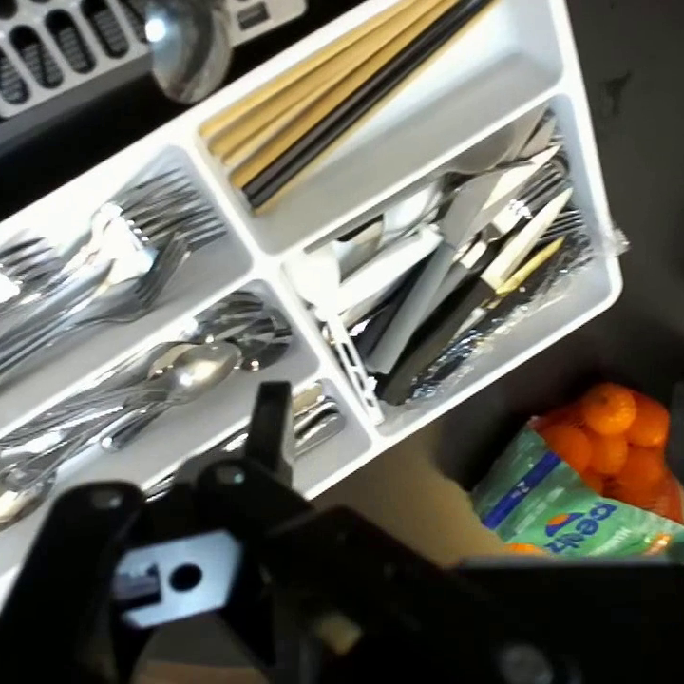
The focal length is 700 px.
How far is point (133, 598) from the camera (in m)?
0.109
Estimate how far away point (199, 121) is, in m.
0.351
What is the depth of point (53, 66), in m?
0.236
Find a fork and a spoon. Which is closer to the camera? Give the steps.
Fork: at (12, 272), depth ≈ 38.5 cm
Spoon: at (177, 53), depth ≈ 25.0 cm
Comparison: 25.0 < 38.5
Closer: spoon
